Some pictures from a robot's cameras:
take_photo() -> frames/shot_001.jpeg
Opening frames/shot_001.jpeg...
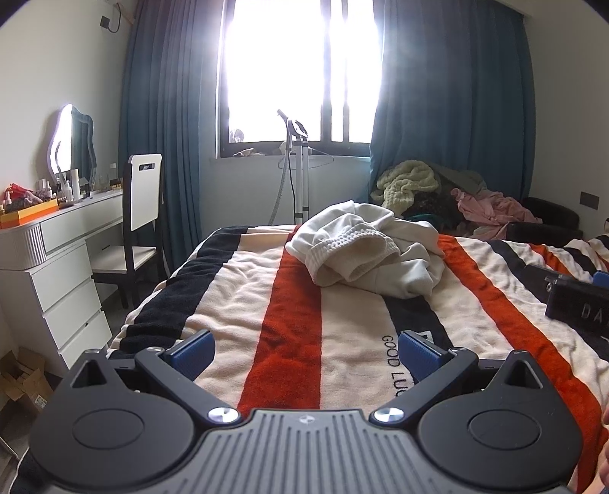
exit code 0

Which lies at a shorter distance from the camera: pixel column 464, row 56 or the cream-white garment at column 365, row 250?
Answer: The cream-white garment at column 365, row 250.
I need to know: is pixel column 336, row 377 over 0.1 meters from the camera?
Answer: Yes.
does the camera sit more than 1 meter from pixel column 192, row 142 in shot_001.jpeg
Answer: Yes.
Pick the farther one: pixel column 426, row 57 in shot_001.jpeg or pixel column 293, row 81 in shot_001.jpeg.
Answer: Pixel column 293, row 81 in shot_001.jpeg.
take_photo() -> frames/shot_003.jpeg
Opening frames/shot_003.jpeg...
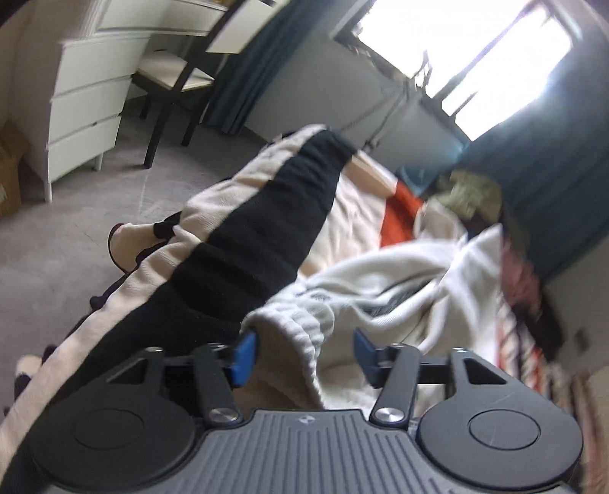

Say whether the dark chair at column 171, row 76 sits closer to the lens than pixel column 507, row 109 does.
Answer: Yes.
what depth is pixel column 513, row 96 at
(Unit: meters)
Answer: 1.30 meters.
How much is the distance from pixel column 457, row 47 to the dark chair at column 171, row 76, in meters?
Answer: 1.75 meters.
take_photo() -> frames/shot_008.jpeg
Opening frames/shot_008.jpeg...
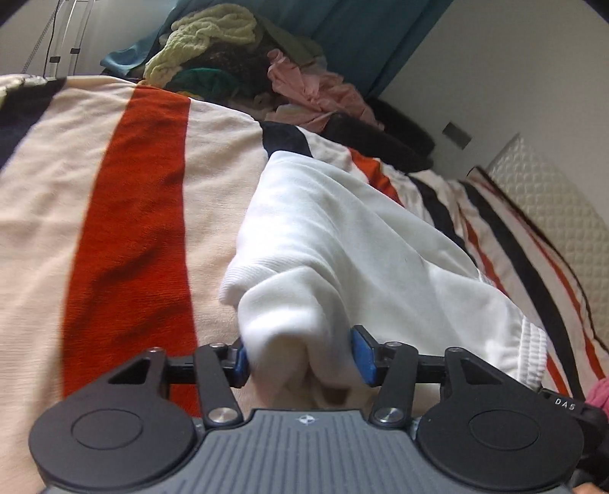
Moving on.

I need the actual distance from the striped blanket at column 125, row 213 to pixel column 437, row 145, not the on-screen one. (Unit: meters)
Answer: 1.66 meters.
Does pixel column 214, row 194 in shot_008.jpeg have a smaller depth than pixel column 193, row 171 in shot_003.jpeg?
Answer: Yes.
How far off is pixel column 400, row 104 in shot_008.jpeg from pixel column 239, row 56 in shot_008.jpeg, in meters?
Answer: 1.18 meters.
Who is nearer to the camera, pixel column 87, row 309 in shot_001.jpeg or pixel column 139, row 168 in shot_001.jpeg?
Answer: Pixel column 87, row 309 in shot_001.jpeg.
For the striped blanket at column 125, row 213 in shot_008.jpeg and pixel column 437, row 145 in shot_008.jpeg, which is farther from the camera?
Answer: Pixel column 437, row 145 in shot_008.jpeg.
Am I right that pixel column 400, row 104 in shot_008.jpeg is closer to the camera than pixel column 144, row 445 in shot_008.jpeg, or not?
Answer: No.
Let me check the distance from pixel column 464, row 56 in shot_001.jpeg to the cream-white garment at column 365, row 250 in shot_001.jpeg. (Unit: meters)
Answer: 2.11 meters.
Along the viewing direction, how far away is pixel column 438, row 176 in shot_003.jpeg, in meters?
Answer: 1.56 meters.
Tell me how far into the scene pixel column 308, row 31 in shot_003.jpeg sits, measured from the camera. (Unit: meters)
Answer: 1.28 meters.
